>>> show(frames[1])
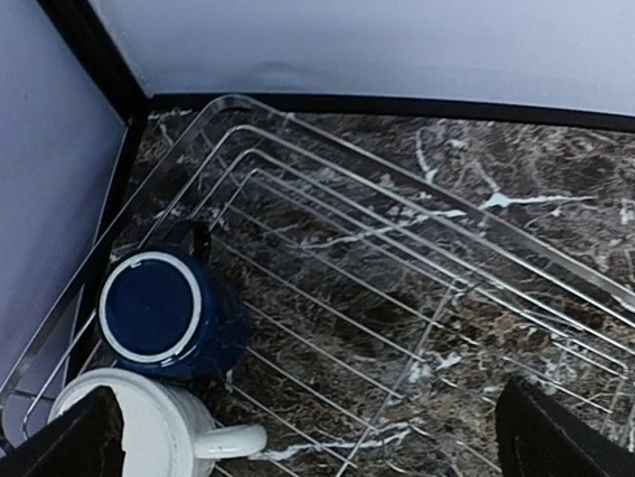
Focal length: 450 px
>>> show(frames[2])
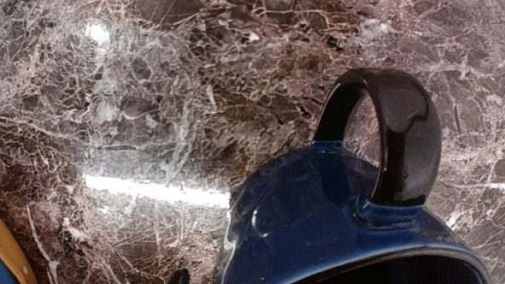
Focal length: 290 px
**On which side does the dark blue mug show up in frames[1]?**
Left.

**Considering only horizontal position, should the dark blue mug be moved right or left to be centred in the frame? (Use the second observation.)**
Left.

